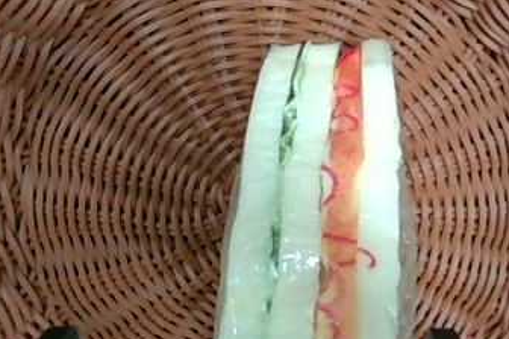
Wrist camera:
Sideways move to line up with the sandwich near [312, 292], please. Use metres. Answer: 0.015 metres to the right, more or less.
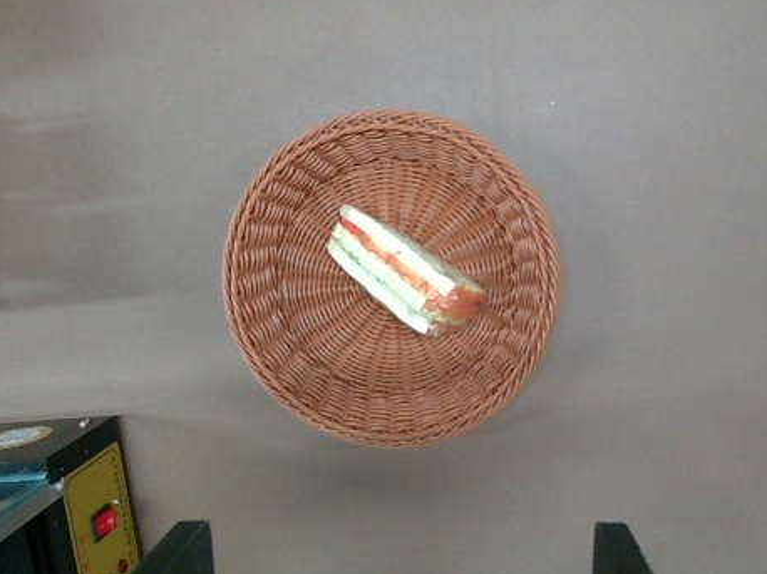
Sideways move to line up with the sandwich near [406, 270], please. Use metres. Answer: 0.025 metres to the left, more or less.
